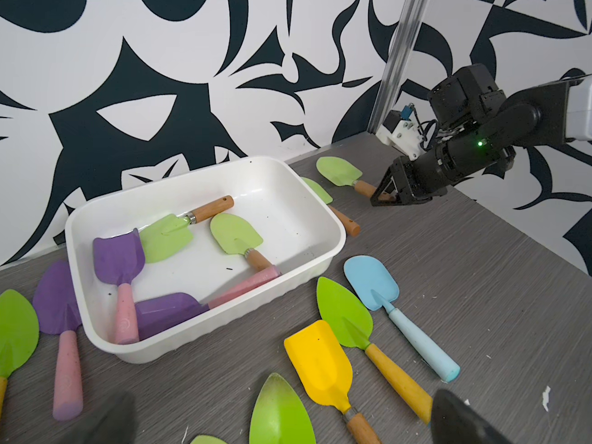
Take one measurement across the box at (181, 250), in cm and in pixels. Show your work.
Physical size ~ 35.8 cm
Edge pixels: (76, 302), (308, 189)
Size in pixels = sqrt((308 - 76)**2 + (302 - 189)**2) = 258 px
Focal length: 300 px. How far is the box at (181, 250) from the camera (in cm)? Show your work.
Distance = focal length * physical size / size in pixels = 300 * 35.8 / 258 = 41.6 cm
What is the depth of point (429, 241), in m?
0.566
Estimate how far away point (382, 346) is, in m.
0.420
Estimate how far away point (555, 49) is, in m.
0.521
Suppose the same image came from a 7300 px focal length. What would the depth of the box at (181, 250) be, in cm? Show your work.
Distance = focal length * physical size / size in pixels = 7300 * 35.8 / 258 = 1012.9 cm
